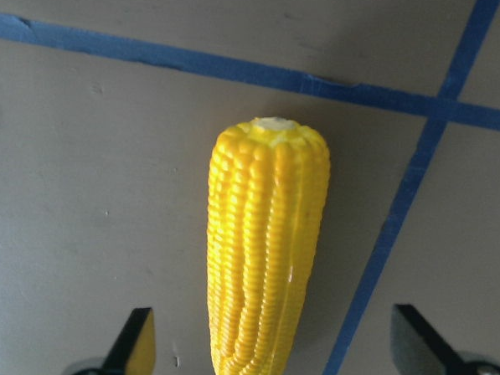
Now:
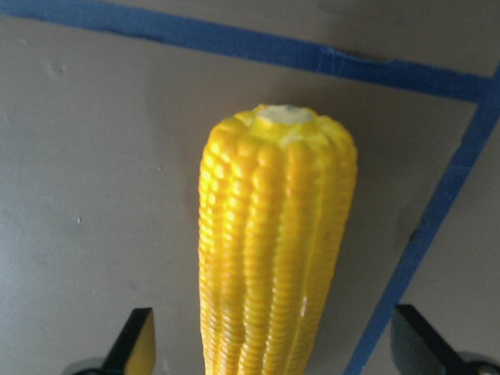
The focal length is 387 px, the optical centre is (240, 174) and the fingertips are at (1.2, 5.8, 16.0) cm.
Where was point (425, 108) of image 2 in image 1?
[386, 121]
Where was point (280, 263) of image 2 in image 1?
[271, 235]
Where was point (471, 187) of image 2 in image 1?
[428, 185]
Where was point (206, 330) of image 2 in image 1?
[212, 301]
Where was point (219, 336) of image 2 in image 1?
[223, 303]
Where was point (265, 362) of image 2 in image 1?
[260, 325]
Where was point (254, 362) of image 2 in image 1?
[251, 324]
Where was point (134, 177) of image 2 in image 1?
[154, 177]
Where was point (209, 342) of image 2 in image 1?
[215, 311]
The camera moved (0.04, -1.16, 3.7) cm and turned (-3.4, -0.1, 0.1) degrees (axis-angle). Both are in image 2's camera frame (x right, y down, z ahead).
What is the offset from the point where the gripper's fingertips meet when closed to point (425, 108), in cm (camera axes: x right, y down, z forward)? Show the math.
Same point in image 1: (386, 121)
Lens distortion: small
Without the rotation = (386, 121) rotated by (3.4, 0.1, -0.1) degrees = (388, 97)
Parallax in x = 388 - 425 = -37 px
Pixels from centre = 388 - 240 = 148 px
Depth = (focal length * move right - pixels from centre * move ahead) / parallax = (387 * 0.04 - 148 * 3.7) / (-37) = (15.48 - 547.6) / (-37) = -532.12 / (-37) = 14.4 cm
Right of the camera = (x - centre x) * depth / focal length = (425 - 240) * 14.4 / 387 = 6.9 cm
Down from the camera = (y - centre y) * depth / focal length = (108 - 174) * 14.4 / 387 = -2.5 cm
Offset = (right, down, depth) - fingertips = (6.9, -2.5, 14.4) - (1.2, 5.8, 16.0) = (5.7, -8.3, -1.6) cm
Between the fingers? no
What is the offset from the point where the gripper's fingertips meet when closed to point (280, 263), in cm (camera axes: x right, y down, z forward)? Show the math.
Same point in image 1: (271, 235)
Lens distortion: small
Without the rotation = (271, 235) rotated by (3.4, 0.1, -0.1) degrees = (272, 212)
Parallax in y = 212 - 263 = -51 px
Pixels from centre = 212 - 174 = 38 px
Depth = (focal length * move down - pixels from centre * move ahead) / parallax = (387 * (-1.16) - 38 * 3.7) / (-51) = (-448.92 - 140.6) / (-51) = -589.52 / (-51) = 11.6 cm
Right of the camera = (x - centre x) * depth / focal length = (280 - 240) * 11.6 / 387 = 1.2 cm
Down from the camera = (y - centre y) * depth / focal length = (263 - 174) * 11.6 / 387 = 2.7 cm
Offset = (right, down, depth) - fingertips = (1.2, 2.7, 11.6) - (1.2, 5.8, 16.0) = (0.0, -3.1, -4.4) cm
Between the fingers? no
